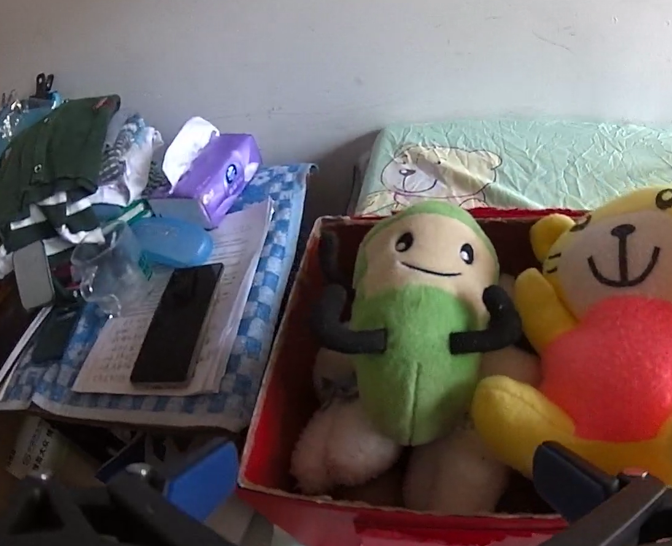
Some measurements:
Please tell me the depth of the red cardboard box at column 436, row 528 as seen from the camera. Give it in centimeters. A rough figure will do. 16 cm
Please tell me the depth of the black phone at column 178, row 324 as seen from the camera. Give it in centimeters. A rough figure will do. 46 cm
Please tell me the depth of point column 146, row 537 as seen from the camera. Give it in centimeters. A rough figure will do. 7 cm
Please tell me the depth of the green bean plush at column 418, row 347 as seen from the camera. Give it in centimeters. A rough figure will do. 19 cm
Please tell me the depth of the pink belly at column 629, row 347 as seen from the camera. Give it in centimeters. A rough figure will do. 16 cm
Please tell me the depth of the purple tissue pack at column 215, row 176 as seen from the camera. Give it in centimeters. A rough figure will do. 57 cm
